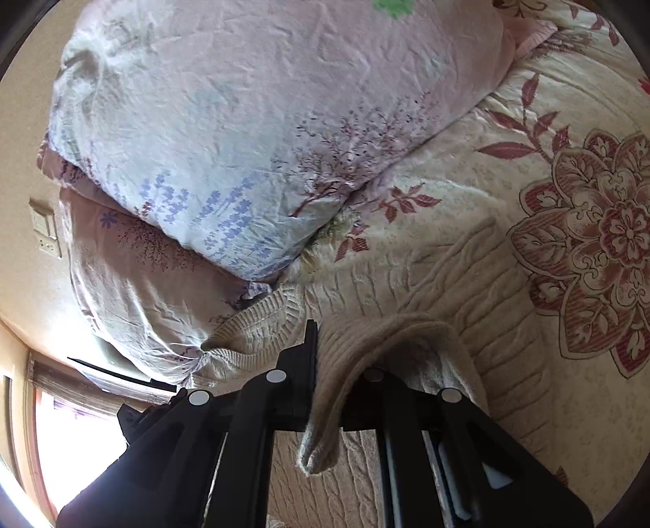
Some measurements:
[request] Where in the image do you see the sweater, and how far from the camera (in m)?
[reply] (x=466, y=284), 0.097m
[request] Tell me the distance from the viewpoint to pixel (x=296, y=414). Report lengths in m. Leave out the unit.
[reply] 0.061
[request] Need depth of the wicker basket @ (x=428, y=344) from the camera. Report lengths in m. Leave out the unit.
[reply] not in view
